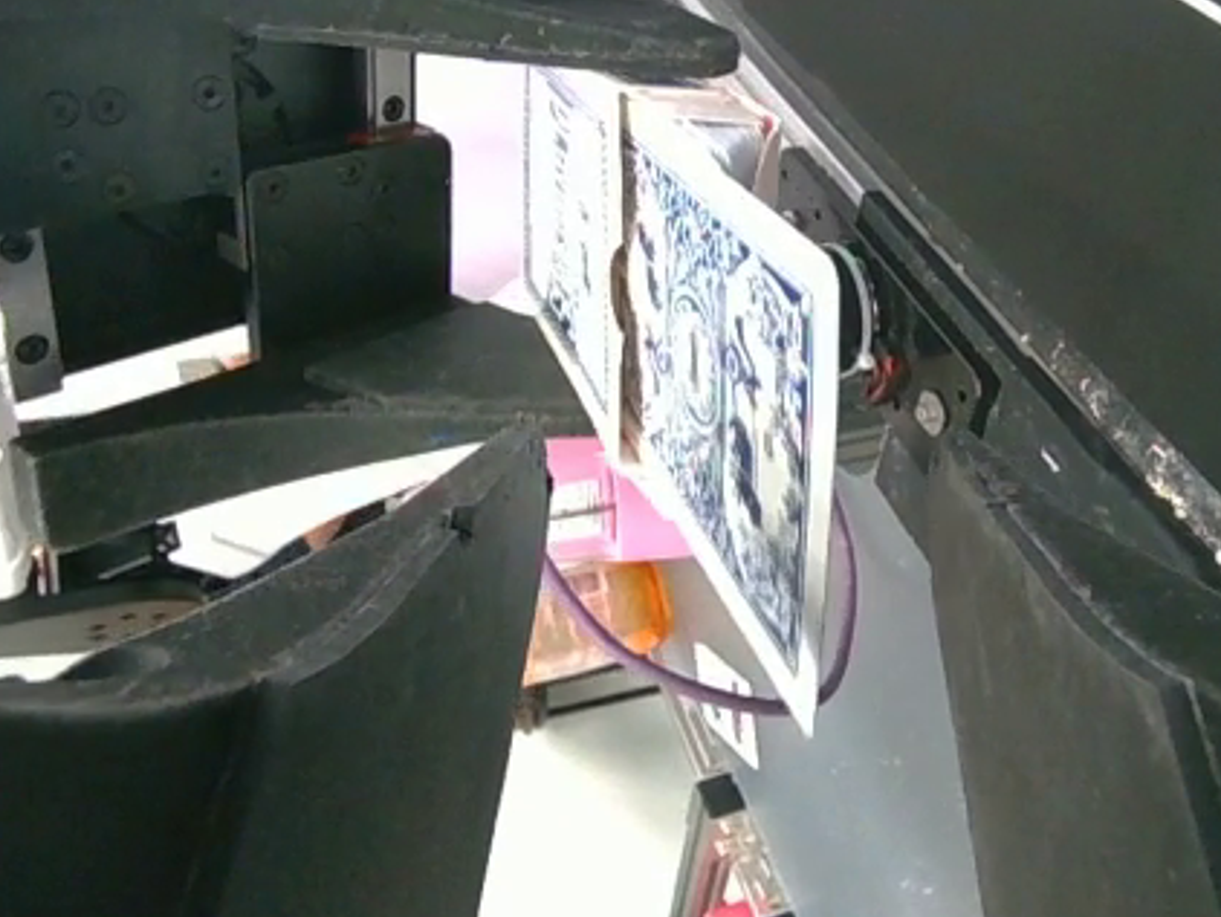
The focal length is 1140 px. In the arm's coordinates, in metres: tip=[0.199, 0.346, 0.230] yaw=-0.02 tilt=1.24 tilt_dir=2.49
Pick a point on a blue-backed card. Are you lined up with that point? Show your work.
Blue-backed card: at (733, 296)
Spot straight below the gripper: (759, 447)
Error right in the picture ≈ -0.007 m
Error up in the picture ≈ 0.019 m
Picture right, in the arm's axes = (cos(yaw), sin(yaw)) = (cos(-0.02), sin(-0.02)) = (1.000, -0.020)
Picture up, in the arm's axes = (-sin(yaw), cos(yaw)) = (0.020, 1.000)
Move = error right · picture right + error up · picture up = -0.007 · (1.000, -0.020) + 0.019 · (0.020, 1.000) = (-0.007, 0.019) m
Goal = tip + move = (0.199, 0.346) + (-0.007, 0.019) = (0.192, 0.365) m
Length of the move = √((-0.007)² + 0.019²) = 0.02025 m
Lined up (within 0.02 m)? 0.02025 ≥ 0.02, so no
